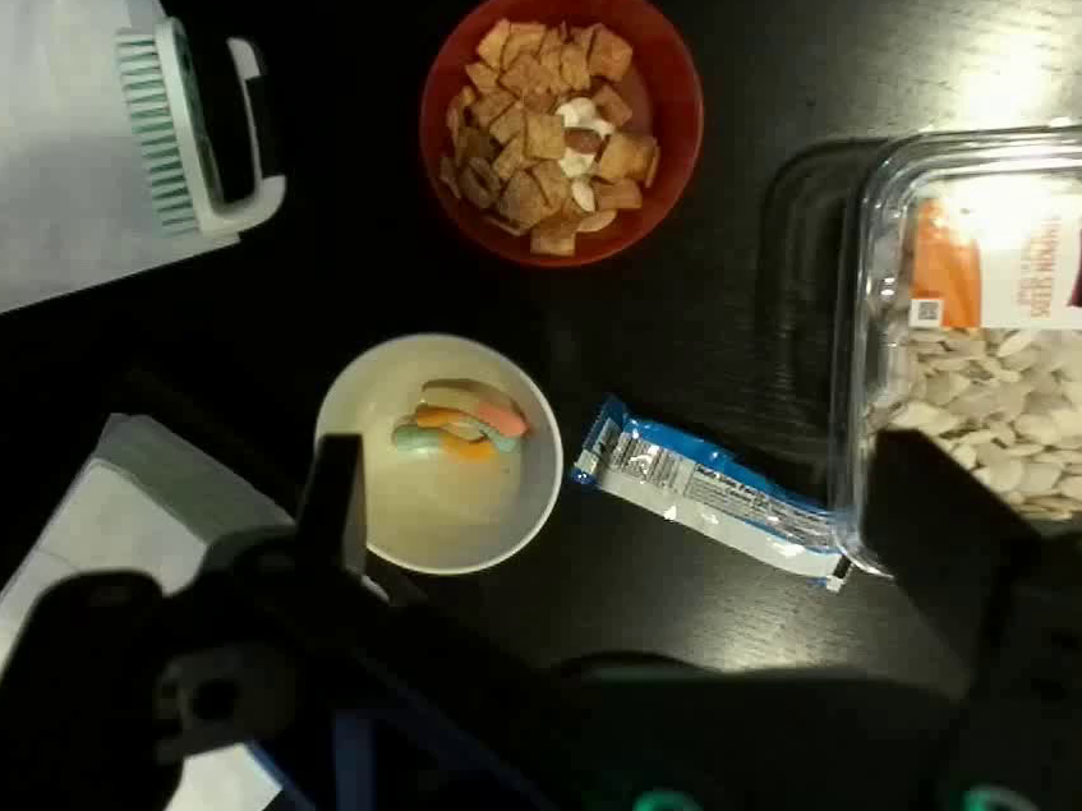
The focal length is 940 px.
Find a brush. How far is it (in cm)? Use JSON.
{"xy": [183, 134], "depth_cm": 44.9}
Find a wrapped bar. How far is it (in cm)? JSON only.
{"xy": [719, 492], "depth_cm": 45.9}
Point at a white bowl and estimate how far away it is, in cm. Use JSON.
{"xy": [451, 537], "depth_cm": 45.8}
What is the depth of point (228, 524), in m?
0.45
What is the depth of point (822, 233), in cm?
43.7
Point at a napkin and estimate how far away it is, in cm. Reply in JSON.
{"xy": [5, 109], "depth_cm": 50.3}
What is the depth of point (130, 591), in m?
0.11
